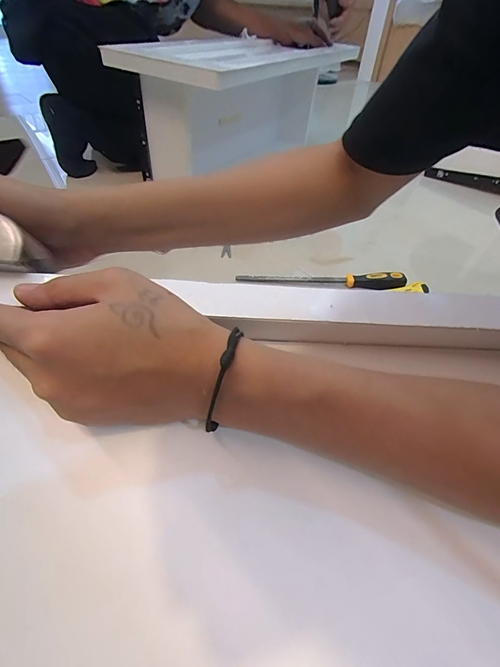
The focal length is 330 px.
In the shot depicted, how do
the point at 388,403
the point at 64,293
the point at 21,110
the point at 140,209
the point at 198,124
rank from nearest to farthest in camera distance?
the point at 388,403 → the point at 64,293 → the point at 140,209 → the point at 198,124 → the point at 21,110

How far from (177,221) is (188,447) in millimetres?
171

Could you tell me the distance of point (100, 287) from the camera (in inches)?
6.52

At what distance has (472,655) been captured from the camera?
158 millimetres

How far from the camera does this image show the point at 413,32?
194.8 cm

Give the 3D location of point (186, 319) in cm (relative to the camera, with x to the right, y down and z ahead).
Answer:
(-3.1, -0.7, 16.5)

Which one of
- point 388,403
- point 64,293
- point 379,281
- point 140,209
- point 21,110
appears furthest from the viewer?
point 21,110

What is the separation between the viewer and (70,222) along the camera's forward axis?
22.5cm

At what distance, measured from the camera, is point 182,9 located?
0.774 metres

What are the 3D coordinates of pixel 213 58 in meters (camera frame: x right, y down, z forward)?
(-0.083, -0.626, 0.752)

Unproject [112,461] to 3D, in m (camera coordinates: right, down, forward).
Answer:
(-0.076, 0.071, 0.183)

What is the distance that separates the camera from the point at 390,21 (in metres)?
1.967

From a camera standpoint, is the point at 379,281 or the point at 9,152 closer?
the point at 9,152

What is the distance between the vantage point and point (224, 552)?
16.9 centimetres

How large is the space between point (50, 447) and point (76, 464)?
0.018 metres

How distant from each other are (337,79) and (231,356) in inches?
101.83

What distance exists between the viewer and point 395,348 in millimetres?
220

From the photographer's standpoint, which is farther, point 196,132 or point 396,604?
point 196,132

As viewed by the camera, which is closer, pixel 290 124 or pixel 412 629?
pixel 412 629

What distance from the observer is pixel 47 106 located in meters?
0.787

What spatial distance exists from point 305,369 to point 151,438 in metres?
0.099

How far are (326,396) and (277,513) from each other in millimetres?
74

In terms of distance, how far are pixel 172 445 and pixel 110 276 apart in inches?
3.88
